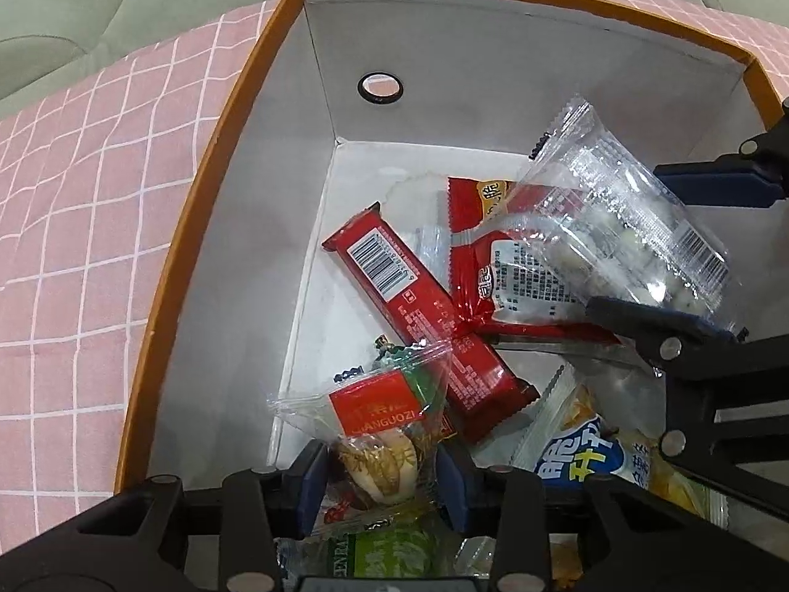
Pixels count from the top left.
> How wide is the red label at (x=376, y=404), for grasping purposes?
Just about 0.017 m.
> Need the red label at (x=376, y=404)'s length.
Somewhere around 0.025 m.
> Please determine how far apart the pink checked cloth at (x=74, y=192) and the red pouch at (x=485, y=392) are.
Around 0.301 m, point to point.
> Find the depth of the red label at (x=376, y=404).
Around 0.146 m.
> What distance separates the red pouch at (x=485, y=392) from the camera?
Close to 0.187 m.
